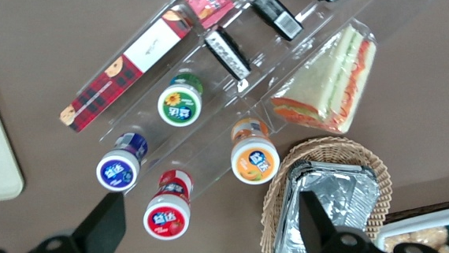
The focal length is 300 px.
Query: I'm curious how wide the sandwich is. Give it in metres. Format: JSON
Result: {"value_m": 0.083}
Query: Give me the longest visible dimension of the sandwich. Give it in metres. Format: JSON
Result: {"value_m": 0.140}
